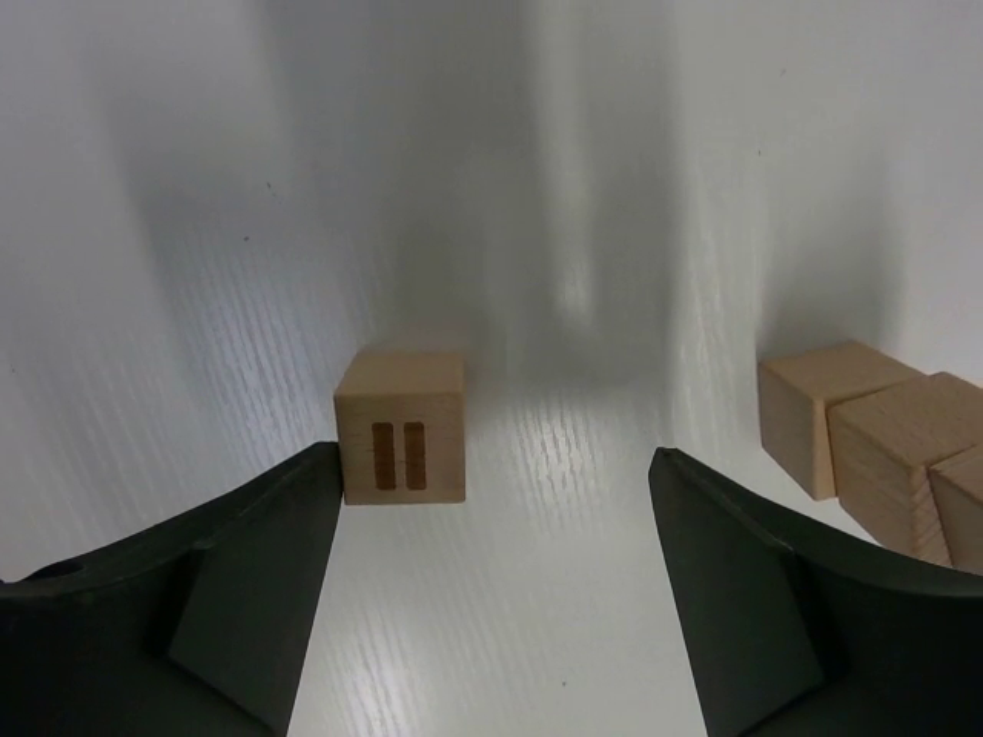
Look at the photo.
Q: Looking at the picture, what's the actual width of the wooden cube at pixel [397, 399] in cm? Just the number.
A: 2.9
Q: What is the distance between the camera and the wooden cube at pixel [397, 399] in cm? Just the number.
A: 13.9
